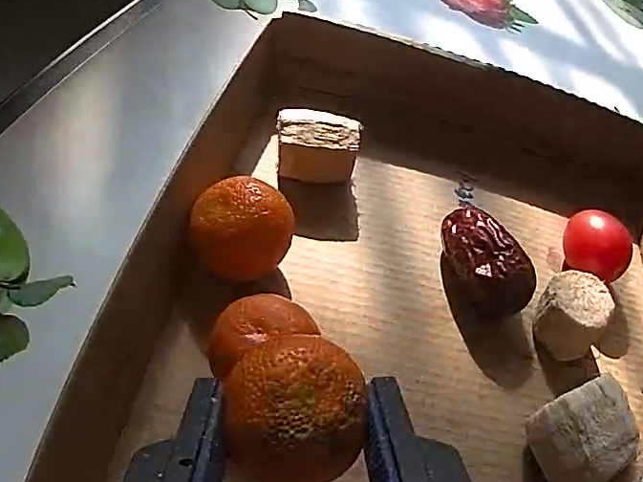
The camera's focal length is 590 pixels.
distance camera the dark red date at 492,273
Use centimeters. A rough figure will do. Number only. 20
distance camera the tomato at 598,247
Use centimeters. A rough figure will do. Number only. 21
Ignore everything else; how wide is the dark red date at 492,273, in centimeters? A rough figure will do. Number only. 3
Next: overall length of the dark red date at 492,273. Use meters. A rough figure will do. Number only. 0.04
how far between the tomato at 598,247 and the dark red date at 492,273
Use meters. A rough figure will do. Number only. 0.05
